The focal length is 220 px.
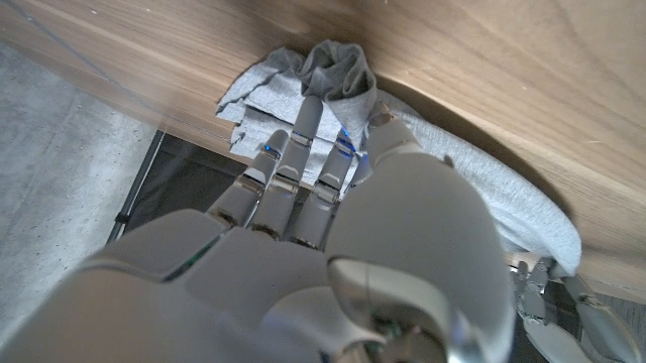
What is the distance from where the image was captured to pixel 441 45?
112mm

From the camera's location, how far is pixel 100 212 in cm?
68.3

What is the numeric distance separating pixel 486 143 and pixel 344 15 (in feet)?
0.44

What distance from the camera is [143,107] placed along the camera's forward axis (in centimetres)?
47.0

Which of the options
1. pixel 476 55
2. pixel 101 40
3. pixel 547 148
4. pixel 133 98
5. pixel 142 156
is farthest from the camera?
pixel 142 156

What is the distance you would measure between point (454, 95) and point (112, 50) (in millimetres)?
351

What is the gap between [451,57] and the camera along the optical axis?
117 mm

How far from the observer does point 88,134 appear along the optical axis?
0.58 m

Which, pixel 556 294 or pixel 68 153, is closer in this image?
pixel 68 153

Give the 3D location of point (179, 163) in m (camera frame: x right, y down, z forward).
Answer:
(-0.438, -0.067, 0.701)

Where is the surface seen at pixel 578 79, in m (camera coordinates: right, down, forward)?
(0.121, -0.047, 0.104)

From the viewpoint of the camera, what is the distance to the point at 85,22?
21.6cm

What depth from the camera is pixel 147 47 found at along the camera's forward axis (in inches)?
8.59

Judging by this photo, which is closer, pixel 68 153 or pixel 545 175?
pixel 545 175

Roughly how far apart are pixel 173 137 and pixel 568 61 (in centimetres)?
83.8

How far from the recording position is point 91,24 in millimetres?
215

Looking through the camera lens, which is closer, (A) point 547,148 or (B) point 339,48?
(B) point 339,48

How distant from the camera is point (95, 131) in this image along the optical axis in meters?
0.60

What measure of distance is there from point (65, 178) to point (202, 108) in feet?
1.73

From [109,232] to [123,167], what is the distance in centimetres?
19.2

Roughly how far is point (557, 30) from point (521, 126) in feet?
0.23

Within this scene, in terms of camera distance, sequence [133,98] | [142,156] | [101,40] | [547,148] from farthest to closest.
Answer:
1. [142,156]
2. [133,98]
3. [101,40]
4. [547,148]

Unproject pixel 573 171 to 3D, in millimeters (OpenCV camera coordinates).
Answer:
(192, -10, 168)
